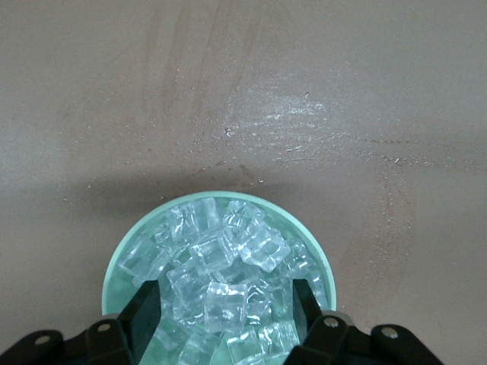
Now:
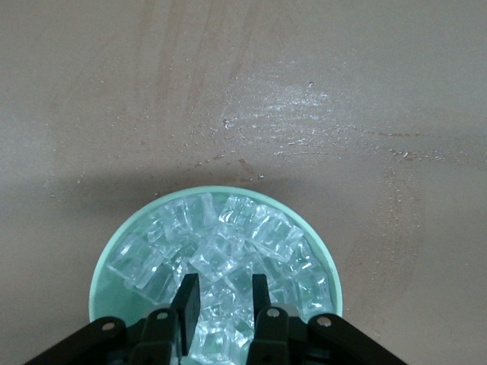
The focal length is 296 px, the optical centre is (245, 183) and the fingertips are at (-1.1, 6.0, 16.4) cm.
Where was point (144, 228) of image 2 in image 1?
[151, 230]
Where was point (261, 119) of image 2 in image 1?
[260, 127]
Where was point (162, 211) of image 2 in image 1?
[168, 214]
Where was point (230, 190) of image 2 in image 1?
[231, 195]
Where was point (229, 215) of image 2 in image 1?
[231, 218]
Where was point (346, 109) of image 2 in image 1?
[340, 118]
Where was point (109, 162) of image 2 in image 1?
[118, 168]
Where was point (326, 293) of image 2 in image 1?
[322, 290]
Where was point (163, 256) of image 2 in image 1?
[170, 256]
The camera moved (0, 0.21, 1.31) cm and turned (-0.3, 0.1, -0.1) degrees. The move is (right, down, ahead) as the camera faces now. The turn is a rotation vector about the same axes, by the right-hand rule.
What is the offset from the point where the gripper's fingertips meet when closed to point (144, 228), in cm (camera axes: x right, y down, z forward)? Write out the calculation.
Same point in image 1: (151, 230)
Lens distortion: small
Without the rotation = (151, 230) rotated by (0.3, -0.1, 0.1) degrees = (150, 228)
Parallax in x = 150 - 144 = 6 px, too small to triangulate
Depth by eye: about 15.5 cm
Right of the camera = (x - centre x) * depth / focal length = (144 - 245) * 15.5 / 296 = -5.3 cm
Down from the camera = (y - centre y) * depth / focal length = (228 - 183) * 15.5 / 296 = 2.4 cm
Offset = (right, down, depth) - fingertips = (-5.3, 2.4, 15.5) - (-1.1, 6.0, 16.4) = (-4.2, -3.6, -0.9) cm
Between the fingers? no
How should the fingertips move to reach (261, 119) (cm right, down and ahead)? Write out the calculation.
Same point in image 1: (260, 127)
Lens distortion: small
Without the rotation = (260, 127) rotated by (0.3, -0.1, 0.1) degrees = (260, 125)
Parallax in y = 125 - 119 = 6 px, too small to triangulate
Depth by eye: about 19.9 cm
Right of the camera = (x - centre x) * depth / focal length = (261 - 245) * 19.9 / 296 = 1.1 cm
Down from the camera = (y - centre y) * depth / focal length = (119 - 183) * 19.9 / 296 = -4.3 cm
Offset = (right, down, depth) - fingertips = (1.1, -4.3, 19.9) - (-1.1, 6.0, 16.4) = (2.2, -10.3, 3.5) cm
Between the fingers? no
